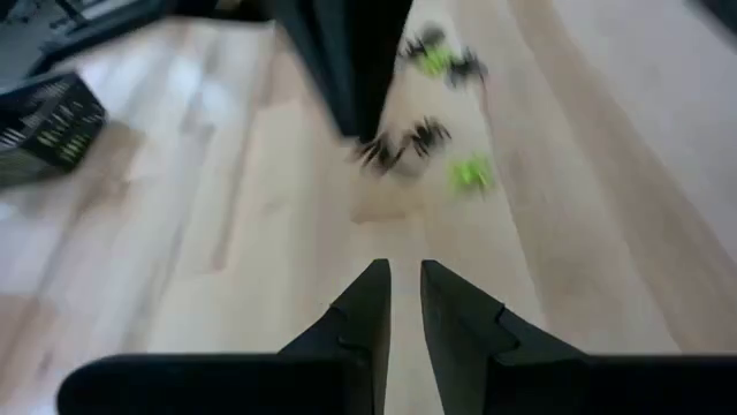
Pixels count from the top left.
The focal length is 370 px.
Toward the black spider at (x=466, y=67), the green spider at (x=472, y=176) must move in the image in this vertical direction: up.
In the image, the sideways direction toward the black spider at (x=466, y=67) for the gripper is right.
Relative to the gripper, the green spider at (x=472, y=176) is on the right.
